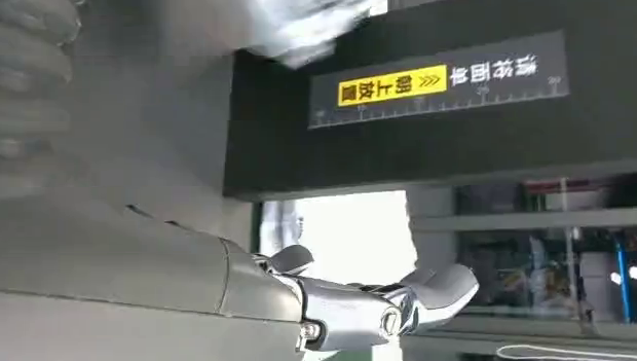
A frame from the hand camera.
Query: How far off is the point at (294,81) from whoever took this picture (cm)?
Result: Around 40.5 cm.
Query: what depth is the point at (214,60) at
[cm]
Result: Around 42.4 cm.
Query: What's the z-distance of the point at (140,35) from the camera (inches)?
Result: Around 14.0 in.
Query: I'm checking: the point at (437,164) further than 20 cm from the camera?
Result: Yes.
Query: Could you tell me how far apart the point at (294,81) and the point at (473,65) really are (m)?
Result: Around 0.161 m.
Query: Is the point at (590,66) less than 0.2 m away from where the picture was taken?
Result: No.
